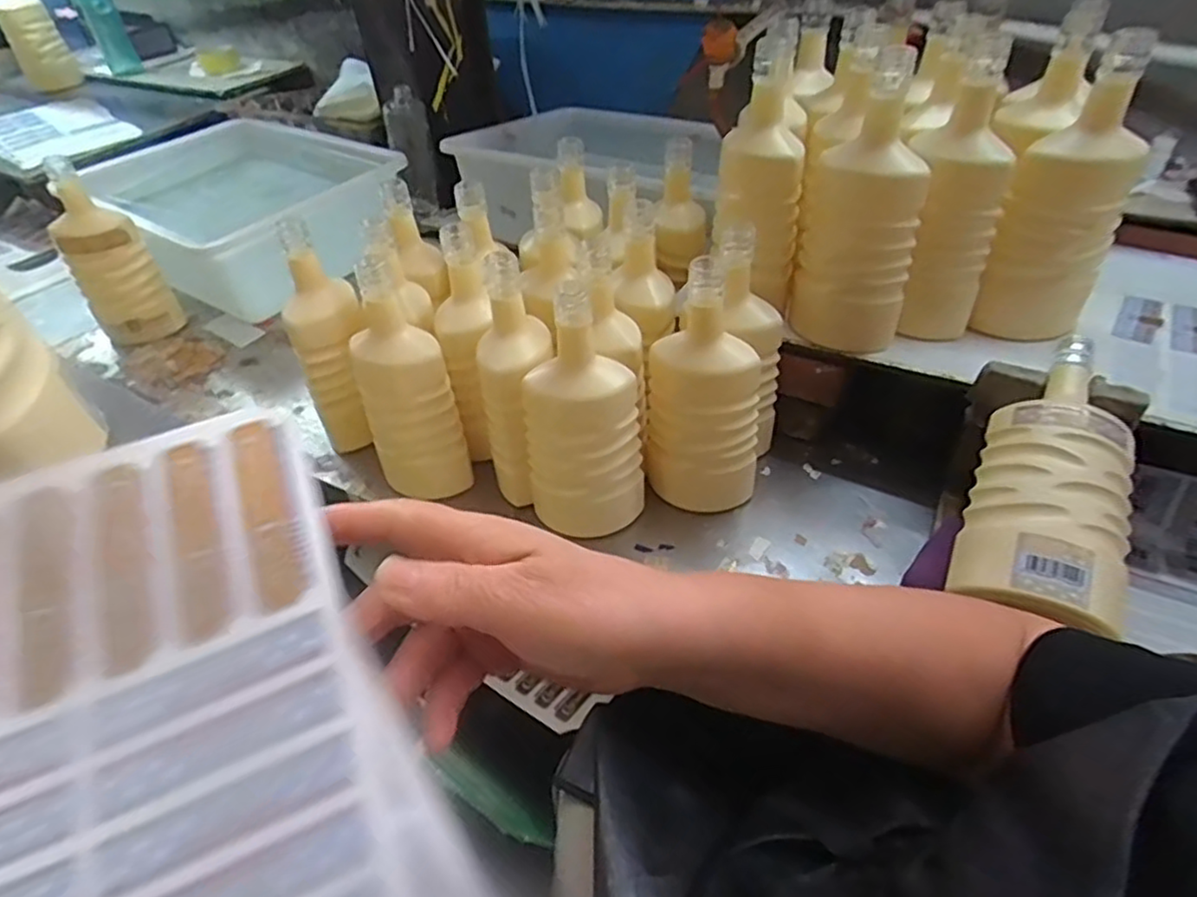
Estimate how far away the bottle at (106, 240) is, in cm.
94.0
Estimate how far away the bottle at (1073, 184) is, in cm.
59.5
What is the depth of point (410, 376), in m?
0.613
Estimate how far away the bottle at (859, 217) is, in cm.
60.6
